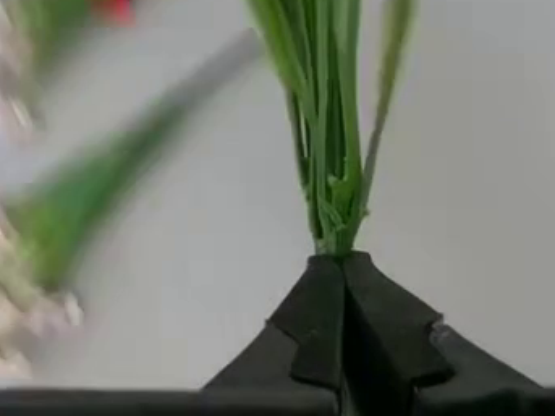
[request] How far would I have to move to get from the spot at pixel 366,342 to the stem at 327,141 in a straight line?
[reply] 4.7cm
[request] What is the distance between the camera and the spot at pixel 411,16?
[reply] 27.2cm
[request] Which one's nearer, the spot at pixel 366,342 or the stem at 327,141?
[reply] The spot at pixel 366,342
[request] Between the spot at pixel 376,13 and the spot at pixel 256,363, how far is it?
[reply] 25.7cm
